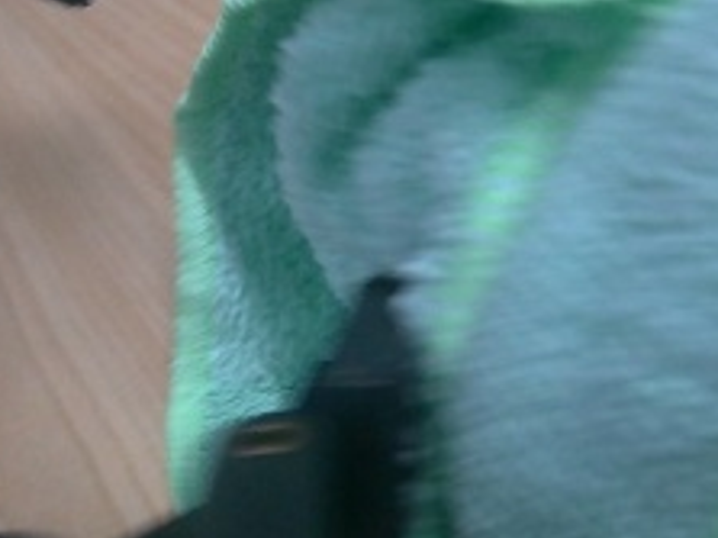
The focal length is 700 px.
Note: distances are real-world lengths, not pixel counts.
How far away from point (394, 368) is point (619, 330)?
0.02 metres

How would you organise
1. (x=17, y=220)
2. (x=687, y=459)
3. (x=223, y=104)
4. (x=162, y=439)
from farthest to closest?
(x=17, y=220), (x=162, y=439), (x=223, y=104), (x=687, y=459)

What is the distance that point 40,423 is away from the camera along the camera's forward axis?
0.511ft

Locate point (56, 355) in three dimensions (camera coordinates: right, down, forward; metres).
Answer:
(-0.065, 0.019, 0.166)

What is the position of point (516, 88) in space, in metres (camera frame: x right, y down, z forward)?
(0.020, -0.022, 0.085)

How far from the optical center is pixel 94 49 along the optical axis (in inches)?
9.67

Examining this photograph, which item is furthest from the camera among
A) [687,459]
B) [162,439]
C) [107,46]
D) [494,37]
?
[107,46]

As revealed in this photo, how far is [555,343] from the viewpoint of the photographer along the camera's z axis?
0.230ft

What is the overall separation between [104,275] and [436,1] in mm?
119

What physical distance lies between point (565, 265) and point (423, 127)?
1.30 inches

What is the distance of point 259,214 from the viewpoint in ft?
0.40

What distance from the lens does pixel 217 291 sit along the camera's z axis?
0.407 feet

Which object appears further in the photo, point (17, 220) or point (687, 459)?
point (17, 220)

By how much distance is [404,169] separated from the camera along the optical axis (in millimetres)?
97

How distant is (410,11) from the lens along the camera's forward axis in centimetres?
9.1

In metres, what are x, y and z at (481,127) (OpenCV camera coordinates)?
(0.016, -0.018, 0.088)

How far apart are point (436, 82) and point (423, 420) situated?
4.4 centimetres

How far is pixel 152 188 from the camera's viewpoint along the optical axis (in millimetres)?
196

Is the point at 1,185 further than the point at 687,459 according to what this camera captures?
Yes

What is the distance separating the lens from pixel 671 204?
0.06 metres

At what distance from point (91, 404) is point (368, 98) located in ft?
0.31

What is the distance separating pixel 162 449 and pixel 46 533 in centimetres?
2.4

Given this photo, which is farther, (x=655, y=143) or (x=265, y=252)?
(x=265, y=252)
